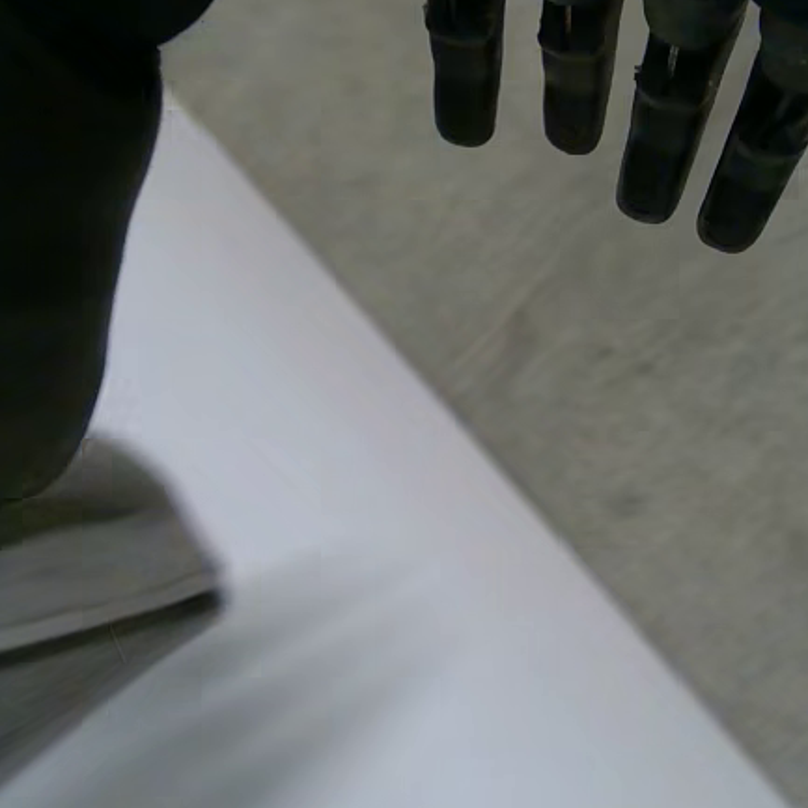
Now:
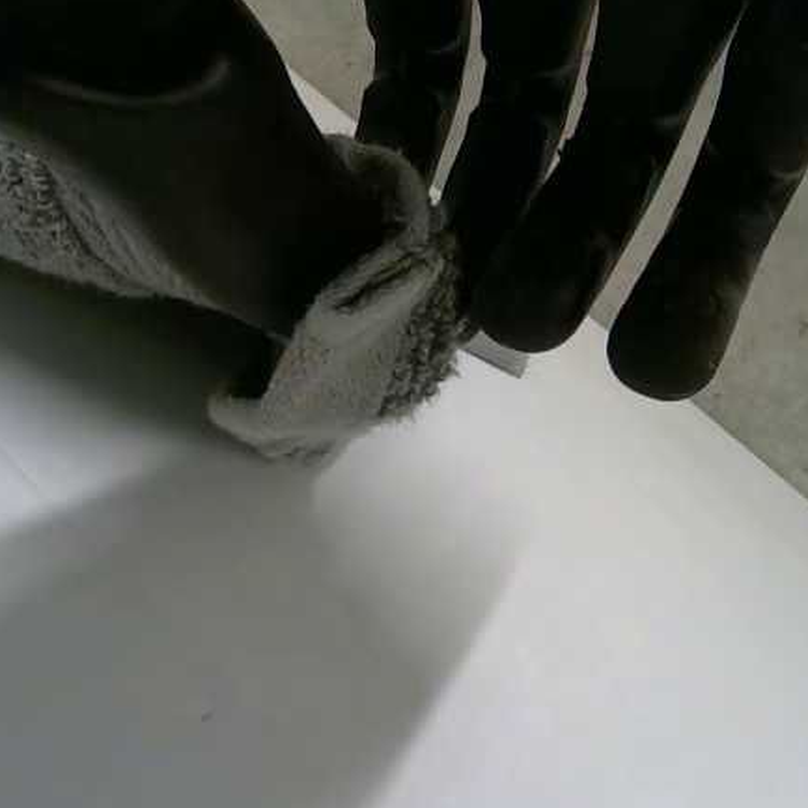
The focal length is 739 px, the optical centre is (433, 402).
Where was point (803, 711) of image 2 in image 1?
out of view
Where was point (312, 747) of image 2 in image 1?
out of view
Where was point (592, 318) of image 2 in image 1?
[618, 608]
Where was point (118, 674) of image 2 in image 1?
out of view
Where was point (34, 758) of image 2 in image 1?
out of view
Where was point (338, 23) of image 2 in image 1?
[421, 294]
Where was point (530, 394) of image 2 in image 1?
[527, 768]
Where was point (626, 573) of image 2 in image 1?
out of view
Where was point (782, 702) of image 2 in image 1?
out of view
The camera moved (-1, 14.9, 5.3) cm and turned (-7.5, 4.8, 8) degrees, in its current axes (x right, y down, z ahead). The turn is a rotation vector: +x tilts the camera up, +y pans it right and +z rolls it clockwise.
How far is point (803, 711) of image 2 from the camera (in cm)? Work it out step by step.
Same point in image 1: out of view, so can't triangulate
Depth by eye ≈ 29.6 cm
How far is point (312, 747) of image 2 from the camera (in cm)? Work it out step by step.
Same point in image 1: out of view, so can't triangulate
Depth by eye ≈ 14.9 cm
